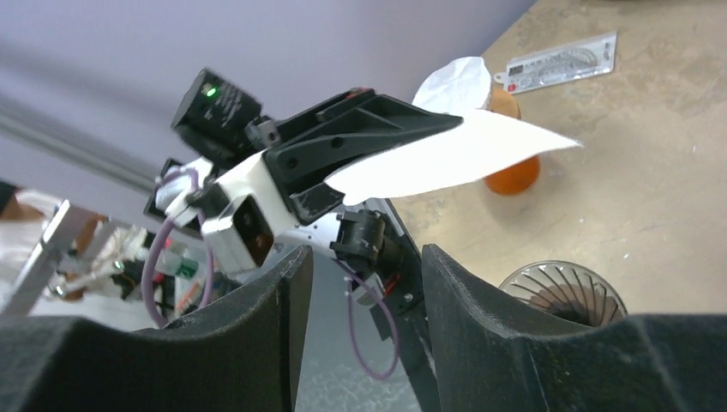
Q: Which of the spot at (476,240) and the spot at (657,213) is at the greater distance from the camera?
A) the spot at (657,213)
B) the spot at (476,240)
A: B) the spot at (476,240)
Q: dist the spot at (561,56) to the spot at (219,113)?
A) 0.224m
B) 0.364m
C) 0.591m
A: C) 0.591m
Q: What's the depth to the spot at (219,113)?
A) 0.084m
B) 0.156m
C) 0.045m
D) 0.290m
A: D) 0.290m
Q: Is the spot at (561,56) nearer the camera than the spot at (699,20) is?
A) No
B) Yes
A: A) No
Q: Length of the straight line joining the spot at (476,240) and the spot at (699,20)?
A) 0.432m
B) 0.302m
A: A) 0.432m
